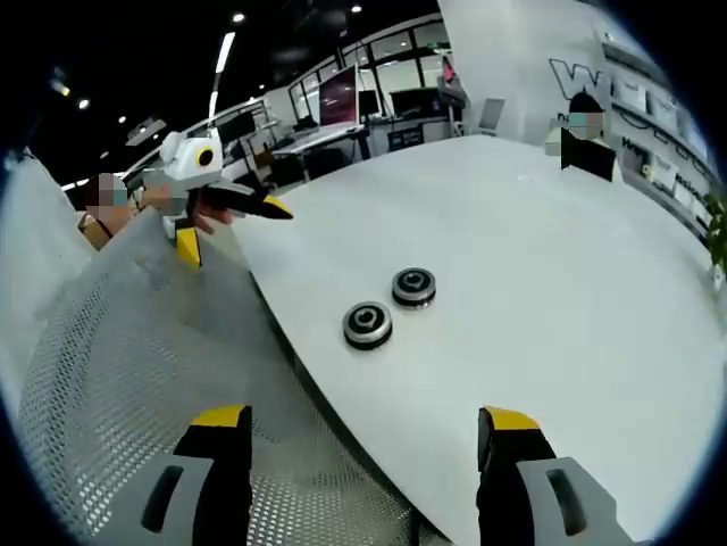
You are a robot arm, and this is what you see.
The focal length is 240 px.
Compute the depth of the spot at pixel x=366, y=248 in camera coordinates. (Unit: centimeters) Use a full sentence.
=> The camera depth at the spot at pixel x=366, y=248 is 31.2cm.
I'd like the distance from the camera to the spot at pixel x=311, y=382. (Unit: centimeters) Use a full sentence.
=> Looking through the camera, the spot at pixel x=311, y=382 is about 19.9cm away.
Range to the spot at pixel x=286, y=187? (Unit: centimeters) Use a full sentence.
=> In camera coordinates, the spot at pixel x=286, y=187 has a depth of 314.8cm.
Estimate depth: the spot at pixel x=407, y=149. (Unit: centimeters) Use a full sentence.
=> Measured from the camera, the spot at pixel x=407, y=149 is 74.6cm away.
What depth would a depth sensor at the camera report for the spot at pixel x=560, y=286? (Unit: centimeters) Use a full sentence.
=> The spot at pixel x=560, y=286 sits 20.3cm from the camera.
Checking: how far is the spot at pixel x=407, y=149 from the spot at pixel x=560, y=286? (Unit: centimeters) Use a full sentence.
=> The spot at pixel x=407, y=149 and the spot at pixel x=560, y=286 are 74.2cm apart.
